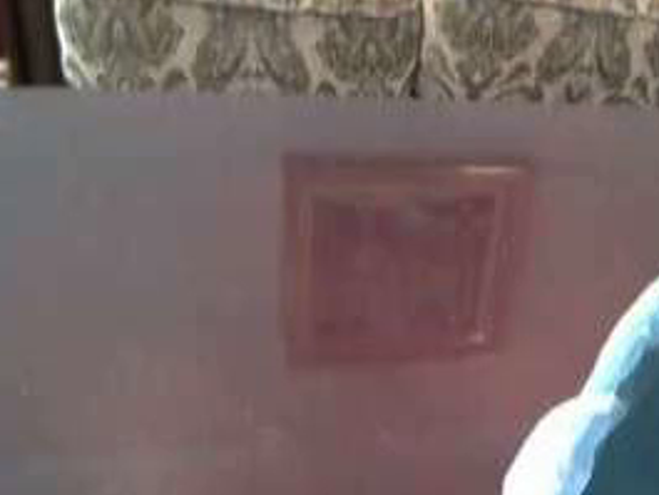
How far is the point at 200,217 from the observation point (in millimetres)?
767

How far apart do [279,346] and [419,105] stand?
33.7cm

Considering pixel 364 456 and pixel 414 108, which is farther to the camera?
pixel 414 108

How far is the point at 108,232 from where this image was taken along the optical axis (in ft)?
2.436

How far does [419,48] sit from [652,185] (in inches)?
20.11

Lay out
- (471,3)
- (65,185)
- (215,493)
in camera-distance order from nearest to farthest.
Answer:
(215,493), (65,185), (471,3)

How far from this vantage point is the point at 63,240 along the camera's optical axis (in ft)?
2.408

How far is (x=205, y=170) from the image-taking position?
0.820 m

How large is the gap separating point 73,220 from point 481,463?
393 mm

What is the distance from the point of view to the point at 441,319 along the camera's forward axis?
70.1cm

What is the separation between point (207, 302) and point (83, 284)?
0.323 ft

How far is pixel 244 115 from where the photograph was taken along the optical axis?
0.890 metres

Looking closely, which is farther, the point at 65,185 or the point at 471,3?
the point at 471,3

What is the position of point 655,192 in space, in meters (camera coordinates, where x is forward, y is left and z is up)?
(0.866, -0.362, 0.047)

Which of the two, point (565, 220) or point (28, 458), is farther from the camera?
point (565, 220)

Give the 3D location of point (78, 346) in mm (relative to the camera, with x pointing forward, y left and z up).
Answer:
(651, 187, -59)

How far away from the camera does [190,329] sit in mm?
670

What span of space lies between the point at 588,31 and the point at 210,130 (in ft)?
2.341

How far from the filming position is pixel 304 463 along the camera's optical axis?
58.4 centimetres

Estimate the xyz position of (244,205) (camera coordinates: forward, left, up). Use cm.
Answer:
(78.5, 7.5, 2.7)

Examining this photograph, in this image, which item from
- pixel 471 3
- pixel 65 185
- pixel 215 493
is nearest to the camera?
pixel 215 493

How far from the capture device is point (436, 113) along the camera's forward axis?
90.7 centimetres

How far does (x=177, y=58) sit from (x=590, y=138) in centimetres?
62.4
